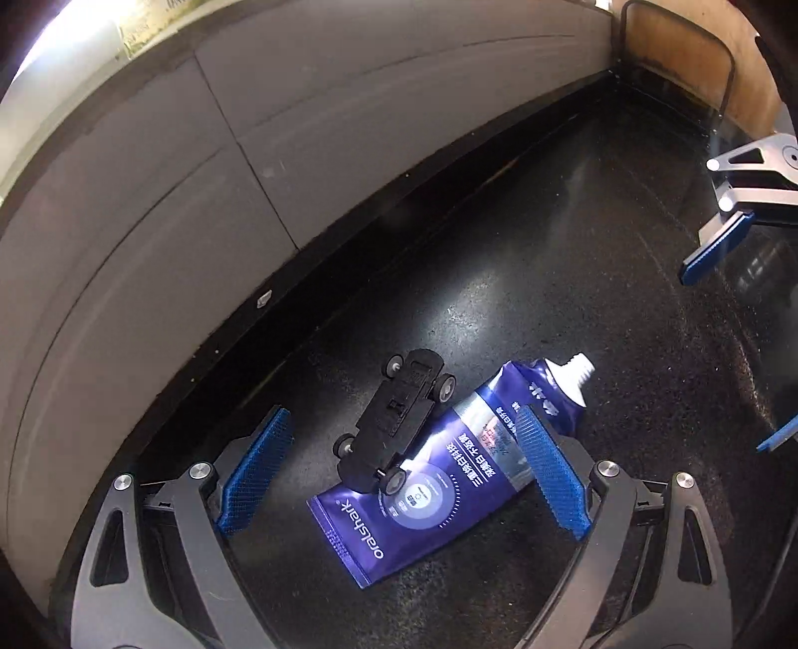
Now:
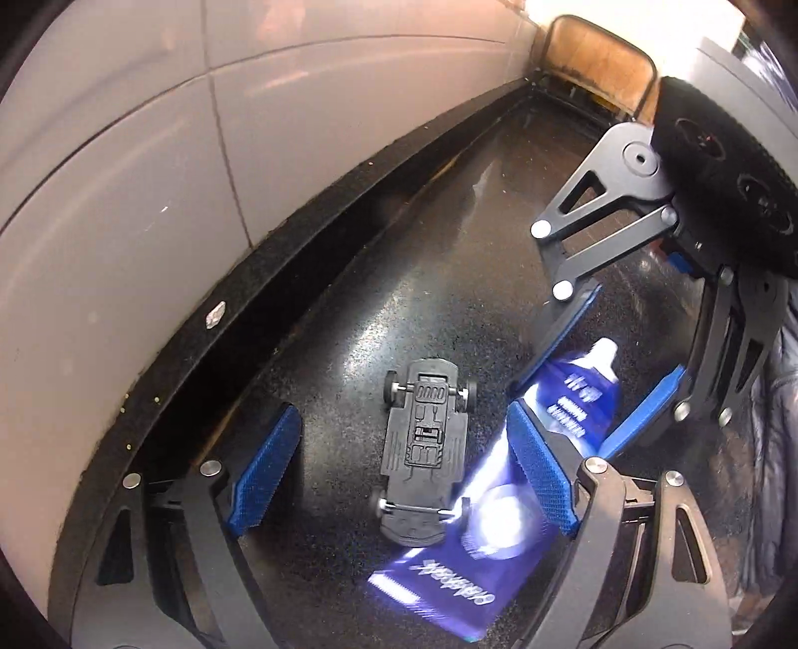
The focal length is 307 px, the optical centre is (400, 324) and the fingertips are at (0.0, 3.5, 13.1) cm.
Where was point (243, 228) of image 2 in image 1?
[288, 238]
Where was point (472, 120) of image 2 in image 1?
[531, 121]
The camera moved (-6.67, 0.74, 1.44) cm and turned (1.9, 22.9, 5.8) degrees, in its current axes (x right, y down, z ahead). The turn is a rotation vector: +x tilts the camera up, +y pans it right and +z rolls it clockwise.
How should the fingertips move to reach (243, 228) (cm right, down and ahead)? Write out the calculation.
Match in image 1: (288, 238)
Lens distortion: significant, but it mostly cancels in the depth
Without the rotation = (288, 238) rotated by (-1.9, -22.9, -5.8) degrees = (105, 248)
Disparity in x = 105 - 243 = -138 px
Pixels from centre = 105 - 400 = -295 px
Depth = (focal length * move right - pixels from centre * move ahead) / disparity = (307 * (-6.67) - (-295) * 1.44) / (-138) = (-2047.69 - (-424.8)) / (-138) = -1622.89 / (-138) = 11.8 cm
Right of the camera ~ -7.0 cm
Down from the camera ~ -4.2 cm
From the fingertips = (right, down, depth) - fingertips = (-7.0, -4.2, 11.8) - (0.0, 3.5, 13.1) = (-7.0, -7.7, -1.3) cm
Between the fingers? no
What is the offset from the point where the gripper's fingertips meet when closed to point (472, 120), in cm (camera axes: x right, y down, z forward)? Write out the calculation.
Match in image 1: (531, 121)
Lens distortion: too large to triangulate
Depth ~ 24.1 cm
Right of the camera ~ 6.8 cm
Down from the camera ~ -19.5 cm
From the fingertips = (right, down, depth) - fingertips = (6.8, -19.5, 24.1) - (0.0, 3.5, 13.1) = (6.8, -23.0, 11.0) cm
Between the fingers? no
